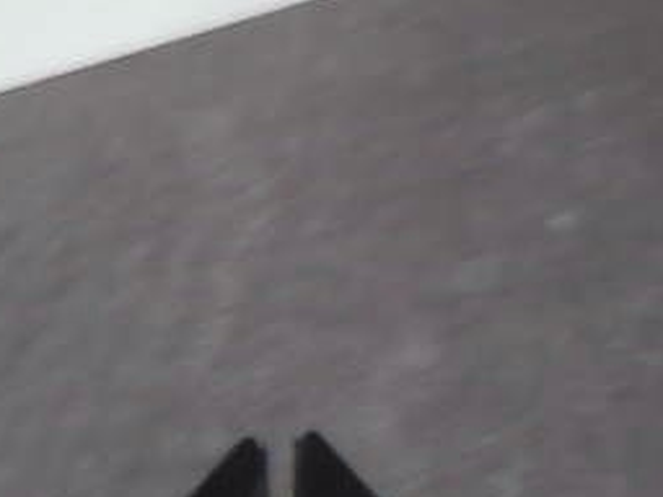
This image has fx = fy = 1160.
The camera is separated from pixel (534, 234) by 0.491 meters.
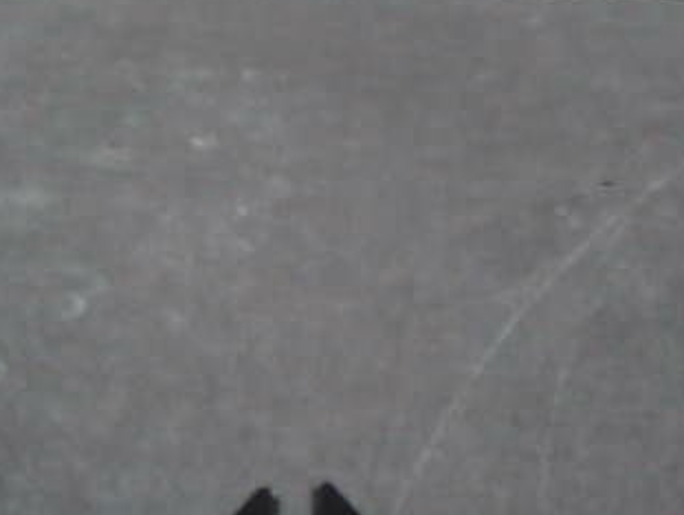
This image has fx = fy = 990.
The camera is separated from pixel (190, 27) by 0.577 meters.
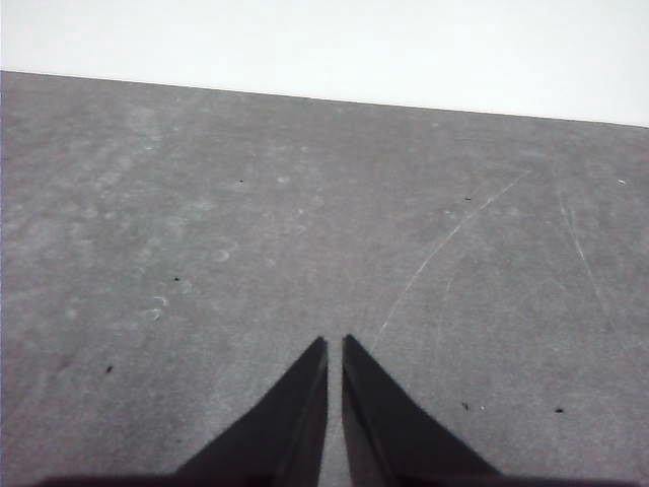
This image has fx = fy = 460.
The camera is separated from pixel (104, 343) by 0.267 meters.
